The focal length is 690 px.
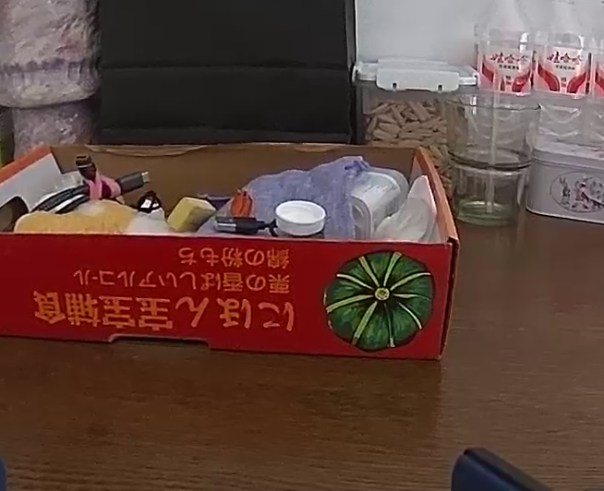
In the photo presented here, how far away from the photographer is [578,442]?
0.307 meters

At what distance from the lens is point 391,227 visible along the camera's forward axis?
0.429m

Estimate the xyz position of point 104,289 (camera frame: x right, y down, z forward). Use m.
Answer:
(-0.110, 0.024, 0.374)

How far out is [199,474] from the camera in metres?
0.286

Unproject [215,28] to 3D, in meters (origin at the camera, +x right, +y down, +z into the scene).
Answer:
(-0.080, -0.212, 0.640)

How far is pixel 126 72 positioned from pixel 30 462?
47.4 cm

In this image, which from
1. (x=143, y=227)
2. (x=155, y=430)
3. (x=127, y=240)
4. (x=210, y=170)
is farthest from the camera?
(x=210, y=170)

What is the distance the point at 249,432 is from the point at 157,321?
98 millimetres

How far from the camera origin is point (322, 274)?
14.20 inches

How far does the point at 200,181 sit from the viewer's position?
1.911 feet

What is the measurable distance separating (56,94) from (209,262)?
41.1 centimetres

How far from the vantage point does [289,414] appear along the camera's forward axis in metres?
0.329

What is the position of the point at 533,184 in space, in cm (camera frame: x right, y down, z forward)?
(22.1, -6.0, 62.7)

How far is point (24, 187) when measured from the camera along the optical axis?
52.3cm

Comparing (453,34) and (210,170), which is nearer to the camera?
(210,170)

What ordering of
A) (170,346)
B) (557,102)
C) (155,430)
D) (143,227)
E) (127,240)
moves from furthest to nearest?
(557,102) > (143,227) > (170,346) > (127,240) > (155,430)

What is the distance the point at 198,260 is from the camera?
36.3 centimetres

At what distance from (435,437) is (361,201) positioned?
0.178m

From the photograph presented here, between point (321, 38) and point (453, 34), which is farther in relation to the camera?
point (453, 34)

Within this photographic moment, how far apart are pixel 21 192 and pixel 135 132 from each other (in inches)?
7.53

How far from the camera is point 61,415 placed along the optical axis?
0.322 metres

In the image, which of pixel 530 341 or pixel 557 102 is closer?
pixel 530 341

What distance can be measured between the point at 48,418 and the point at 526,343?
0.909ft
